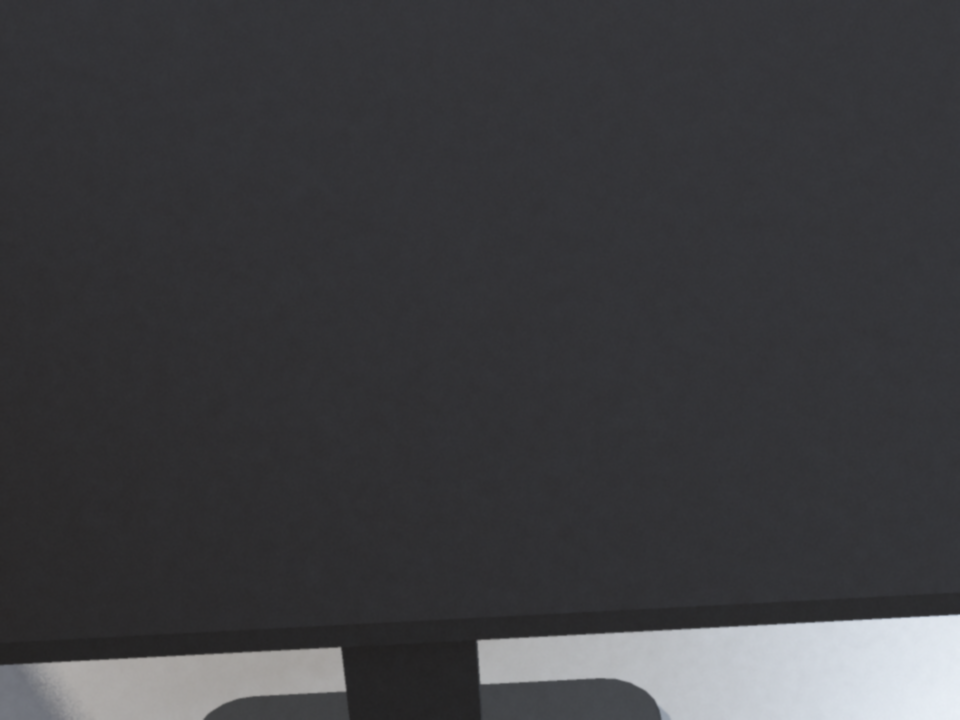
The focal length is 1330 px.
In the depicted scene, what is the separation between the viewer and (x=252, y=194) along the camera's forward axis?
448mm

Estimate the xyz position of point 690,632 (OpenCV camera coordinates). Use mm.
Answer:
(109, 142, 689)

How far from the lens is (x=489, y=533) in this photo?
50.6 centimetres

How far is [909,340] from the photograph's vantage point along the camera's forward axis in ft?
1.557

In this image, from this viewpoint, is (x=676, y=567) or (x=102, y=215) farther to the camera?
(x=676, y=567)

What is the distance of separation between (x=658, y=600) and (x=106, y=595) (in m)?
0.215

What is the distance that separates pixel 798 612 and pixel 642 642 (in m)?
0.171

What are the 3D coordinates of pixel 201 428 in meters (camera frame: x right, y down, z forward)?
(-0.102, 0.025, 0.485)

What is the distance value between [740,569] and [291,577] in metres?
0.174

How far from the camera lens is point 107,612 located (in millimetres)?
518

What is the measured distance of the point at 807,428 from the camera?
0.489 meters

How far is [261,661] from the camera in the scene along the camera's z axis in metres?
0.686

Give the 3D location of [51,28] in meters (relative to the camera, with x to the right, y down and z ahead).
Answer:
(-0.137, -0.106, 0.424)

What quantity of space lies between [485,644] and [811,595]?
219 millimetres

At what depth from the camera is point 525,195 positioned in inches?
17.71

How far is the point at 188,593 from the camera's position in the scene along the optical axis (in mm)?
515

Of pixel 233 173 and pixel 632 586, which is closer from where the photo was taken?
pixel 233 173

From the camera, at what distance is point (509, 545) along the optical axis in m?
0.508

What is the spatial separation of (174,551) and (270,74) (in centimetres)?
18.9

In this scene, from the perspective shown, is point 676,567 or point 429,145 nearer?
point 429,145

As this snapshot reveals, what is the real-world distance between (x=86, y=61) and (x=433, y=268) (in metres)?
0.132
